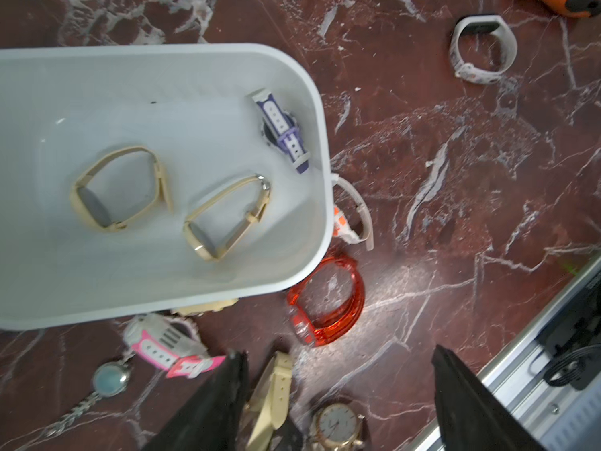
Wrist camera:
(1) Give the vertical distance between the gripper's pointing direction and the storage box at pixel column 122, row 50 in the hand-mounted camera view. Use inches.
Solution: 3.7 in up in the wrist view.
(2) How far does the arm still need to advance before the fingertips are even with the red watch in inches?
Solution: About 5.3 in along the axis.
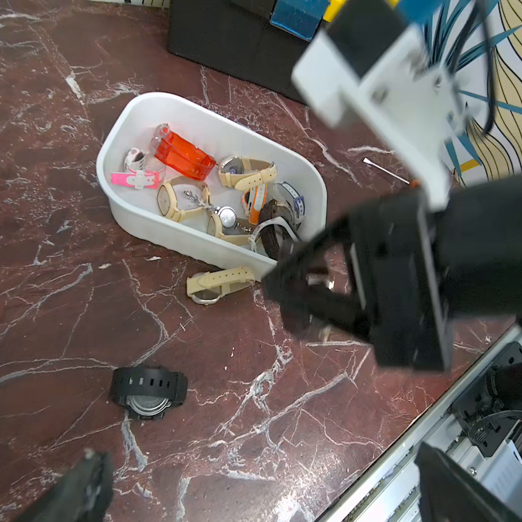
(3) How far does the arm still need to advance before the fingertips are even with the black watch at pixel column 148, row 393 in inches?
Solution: About 4.6 in along the axis.
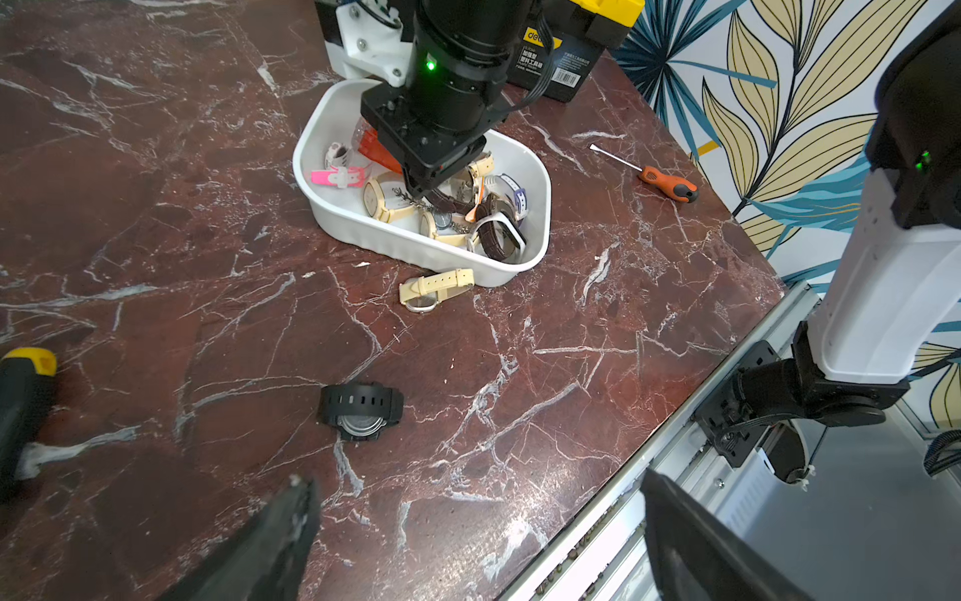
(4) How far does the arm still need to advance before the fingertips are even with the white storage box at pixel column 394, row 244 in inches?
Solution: About 9.5 in along the axis.
